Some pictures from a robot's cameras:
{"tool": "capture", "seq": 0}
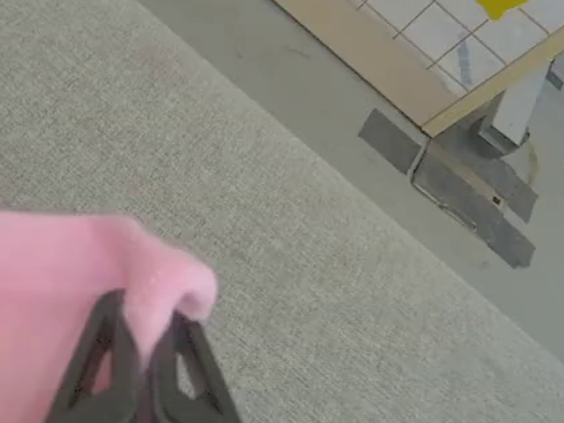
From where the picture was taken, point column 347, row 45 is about 31.2 inches away.
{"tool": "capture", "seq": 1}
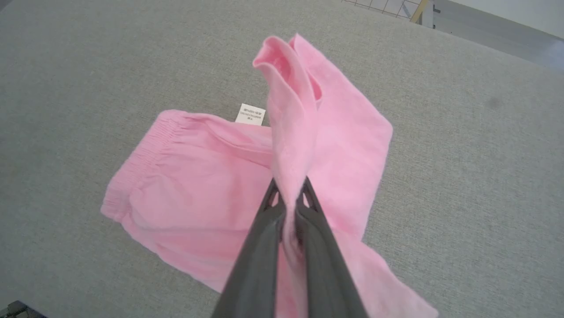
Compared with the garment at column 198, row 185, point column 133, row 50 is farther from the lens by 3.2 inches.
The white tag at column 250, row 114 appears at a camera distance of 9.0 inches.
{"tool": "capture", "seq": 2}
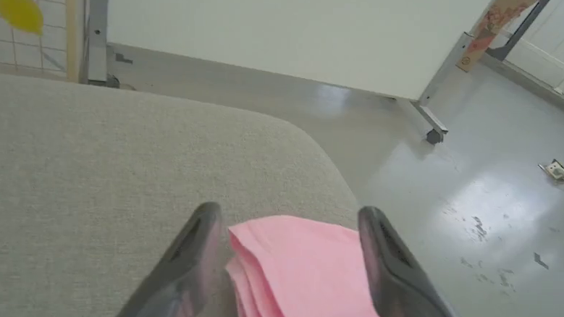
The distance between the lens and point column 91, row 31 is 35.0 inches.
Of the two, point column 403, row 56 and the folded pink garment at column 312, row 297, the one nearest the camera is the folded pink garment at column 312, row 297.
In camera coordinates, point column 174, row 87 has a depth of 41.4 inches.
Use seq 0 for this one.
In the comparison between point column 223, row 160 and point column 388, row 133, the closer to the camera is point column 223, row 160.
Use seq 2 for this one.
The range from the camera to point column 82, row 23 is 30.4 inches.
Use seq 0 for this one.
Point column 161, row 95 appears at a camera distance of 9.3 inches.
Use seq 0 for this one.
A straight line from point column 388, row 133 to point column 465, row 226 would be 5.4 inches long.
